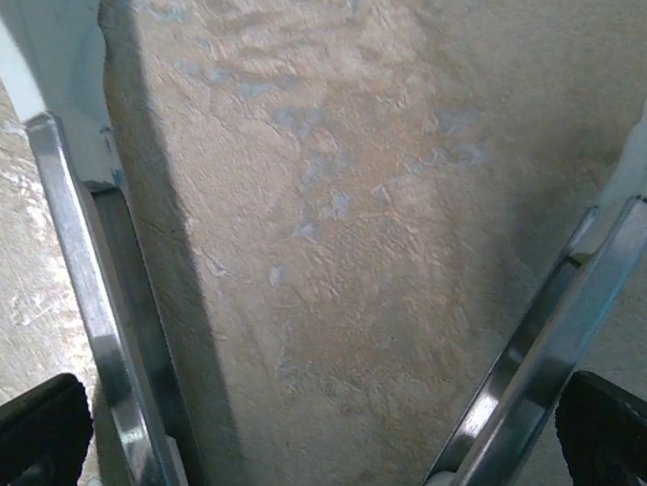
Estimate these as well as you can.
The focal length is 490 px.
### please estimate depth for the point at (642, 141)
Along the camera's viewing axis, the point at (642, 141) is 0.109 meters out.

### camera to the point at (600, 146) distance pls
The distance between the lens and the point at (600, 146) is 0.111 meters.

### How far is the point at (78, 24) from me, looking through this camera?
The scene depth at the point at (78, 24) is 0.101 meters.

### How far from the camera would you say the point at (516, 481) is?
Judging by eye, the point at (516, 481) is 0.108 meters from the camera.

